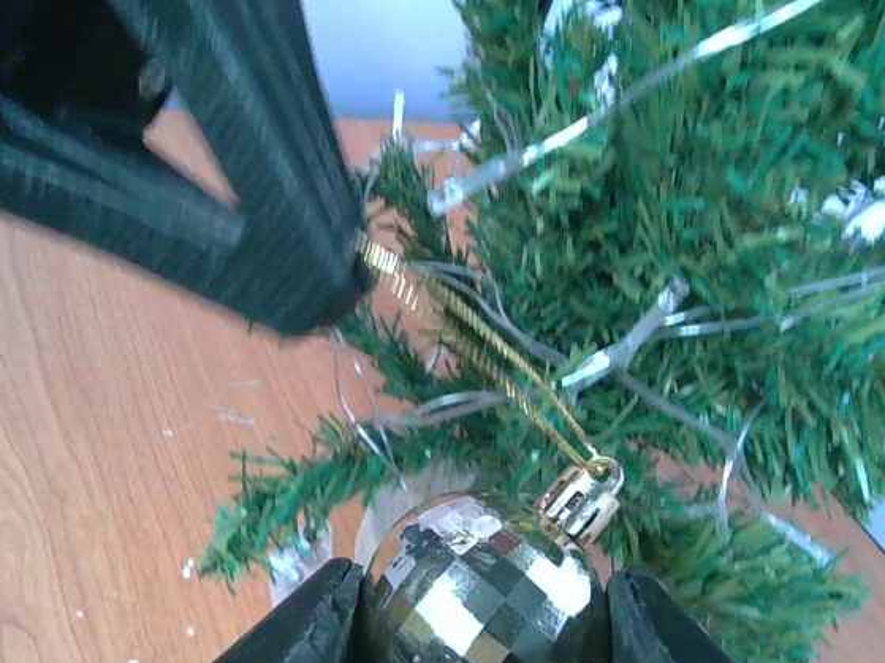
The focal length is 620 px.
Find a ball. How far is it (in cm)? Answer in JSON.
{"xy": [486, 633], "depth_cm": 7.9}
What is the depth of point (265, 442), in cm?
39.4
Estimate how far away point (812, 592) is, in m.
0.18
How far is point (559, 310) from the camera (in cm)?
19.2
